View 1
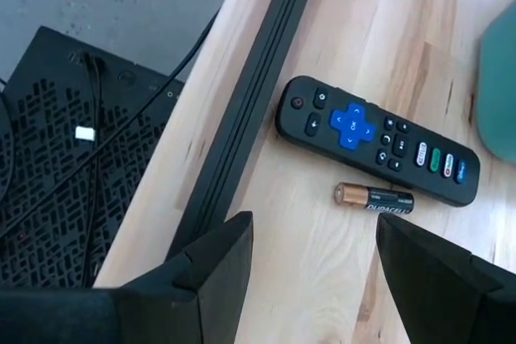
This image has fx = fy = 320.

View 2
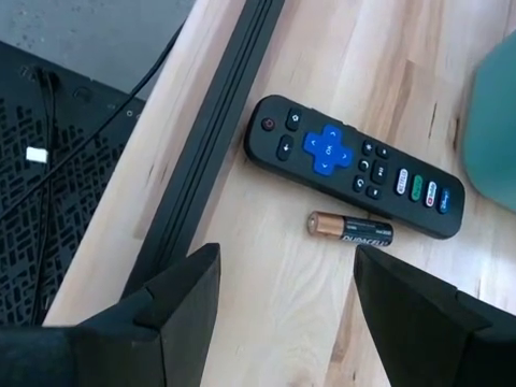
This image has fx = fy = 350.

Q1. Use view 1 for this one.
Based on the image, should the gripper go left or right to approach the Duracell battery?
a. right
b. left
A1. a

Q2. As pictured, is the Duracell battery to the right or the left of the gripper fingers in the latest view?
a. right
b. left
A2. a

